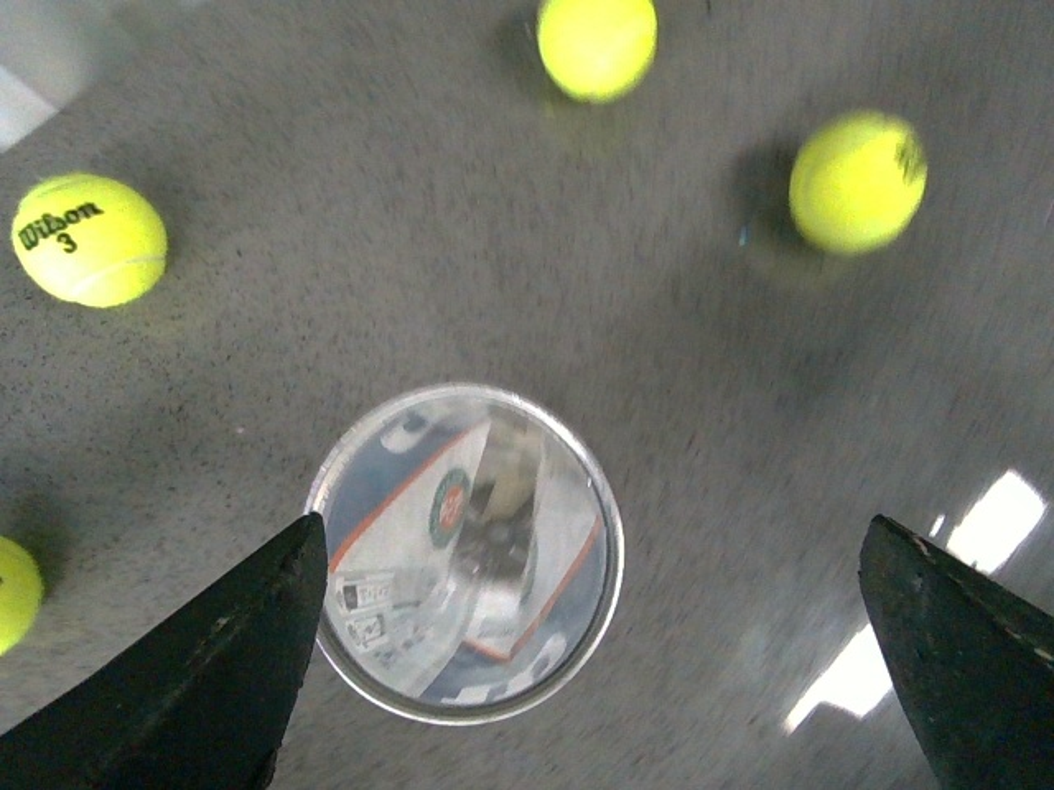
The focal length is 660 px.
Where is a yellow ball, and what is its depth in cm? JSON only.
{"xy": [89, 239], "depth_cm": 32.4}
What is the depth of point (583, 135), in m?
0.401
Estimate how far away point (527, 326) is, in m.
0.378
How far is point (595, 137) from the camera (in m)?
0.401
